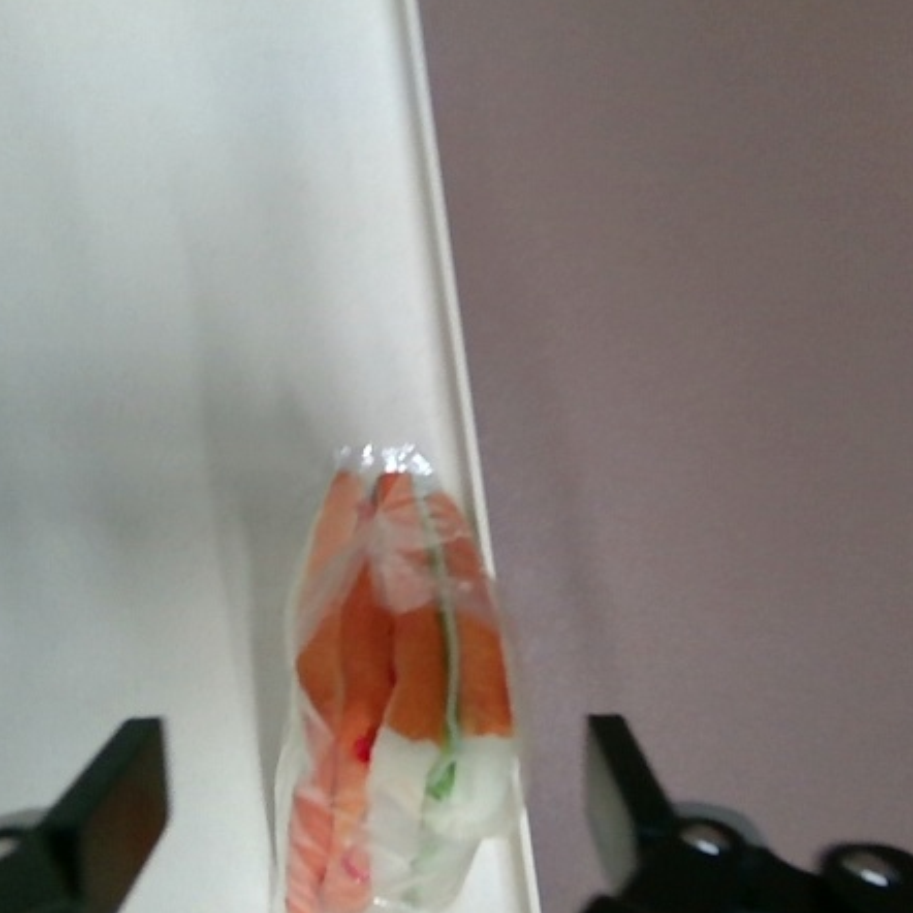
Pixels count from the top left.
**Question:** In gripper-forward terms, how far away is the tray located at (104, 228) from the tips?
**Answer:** 11.4 centimetres.

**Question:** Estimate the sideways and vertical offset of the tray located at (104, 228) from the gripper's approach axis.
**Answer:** 9.6 centimetres left; 11.3 centimetres up.

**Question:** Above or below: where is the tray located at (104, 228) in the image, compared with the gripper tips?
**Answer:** Above.

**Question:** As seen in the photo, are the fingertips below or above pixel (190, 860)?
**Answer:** Above.

